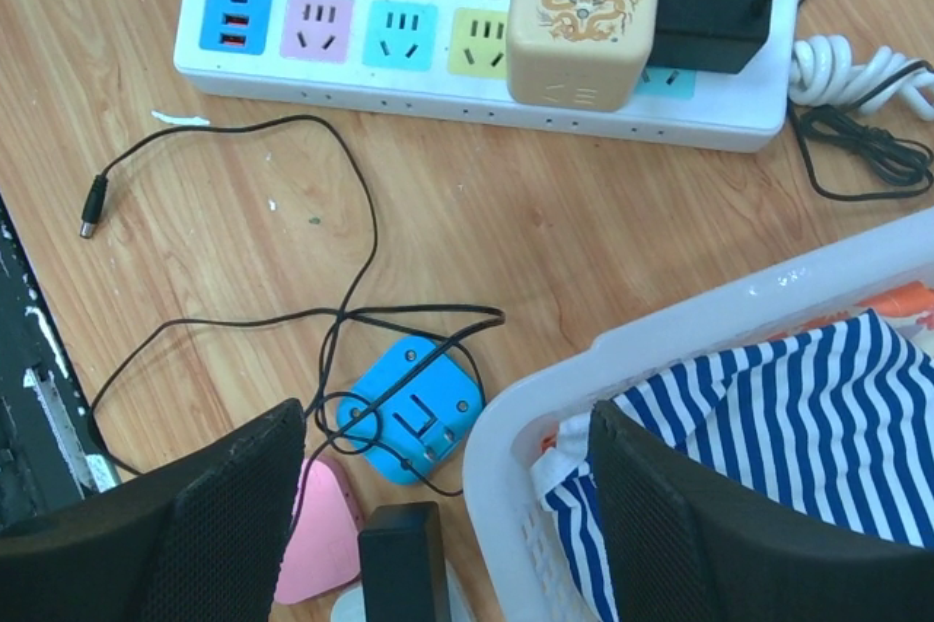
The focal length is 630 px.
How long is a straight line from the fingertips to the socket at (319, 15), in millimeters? 247 mm
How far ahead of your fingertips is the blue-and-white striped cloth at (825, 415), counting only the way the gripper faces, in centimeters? 5.9 cm
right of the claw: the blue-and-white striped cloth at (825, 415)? yes
